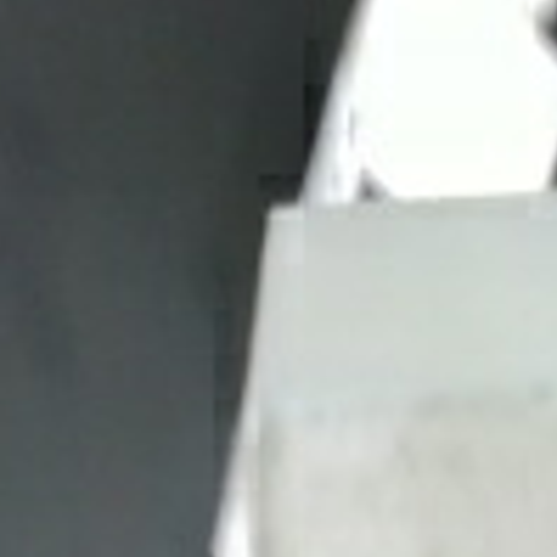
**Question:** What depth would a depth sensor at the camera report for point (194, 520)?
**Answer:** 16.1 cm

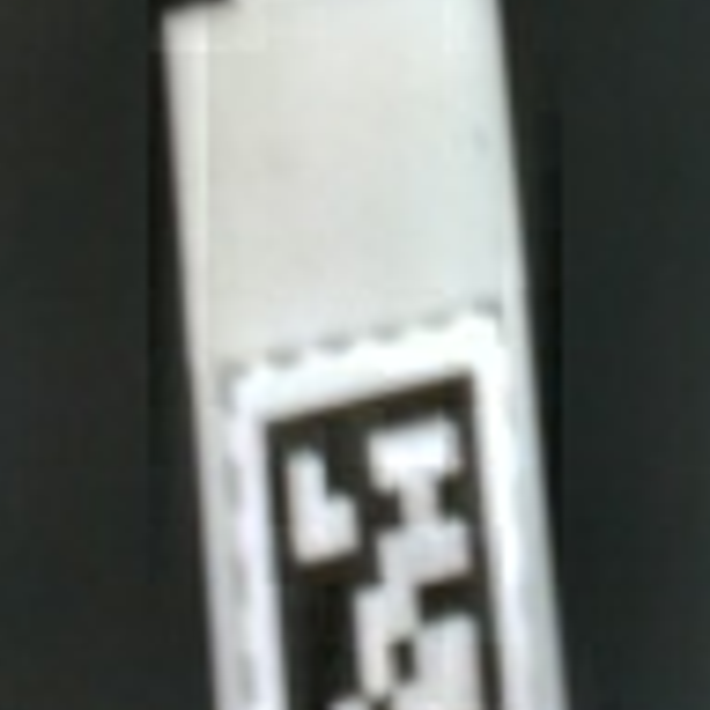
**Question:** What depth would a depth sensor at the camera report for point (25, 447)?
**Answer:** 13.5 cm

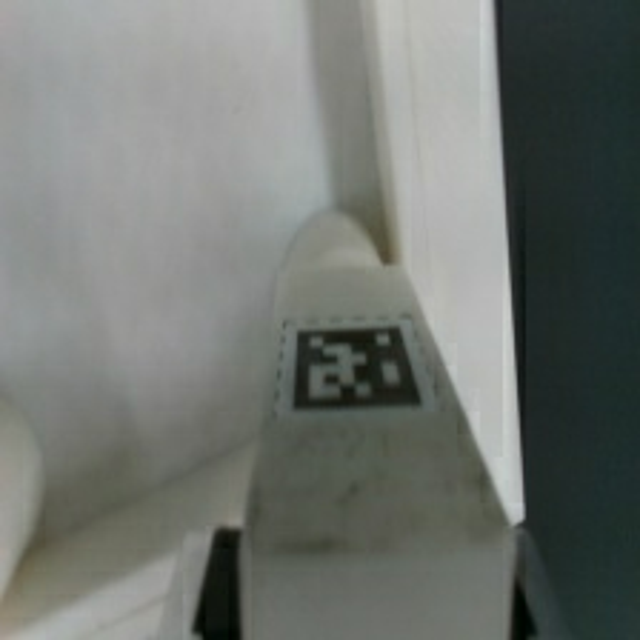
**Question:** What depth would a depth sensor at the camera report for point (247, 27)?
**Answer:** 12.8 cm

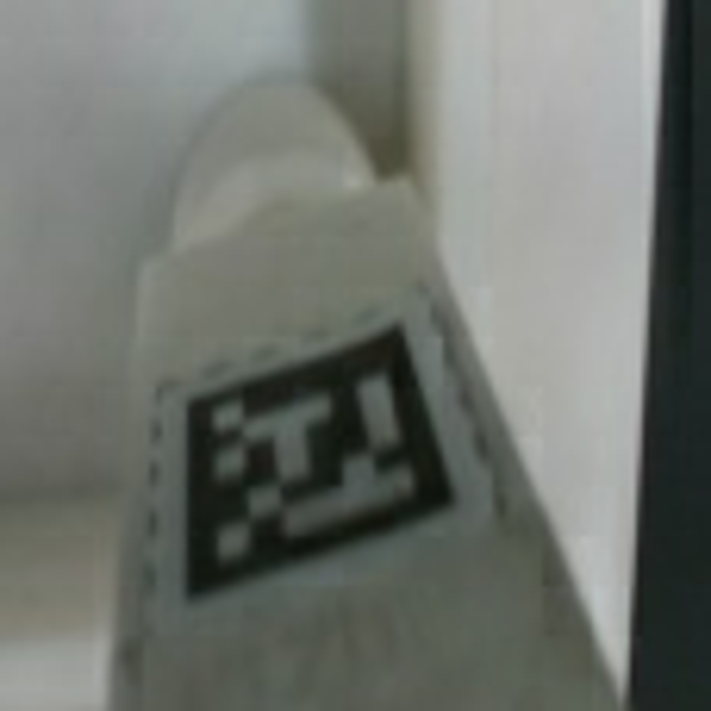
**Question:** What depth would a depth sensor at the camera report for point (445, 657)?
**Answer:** 6.4 cm

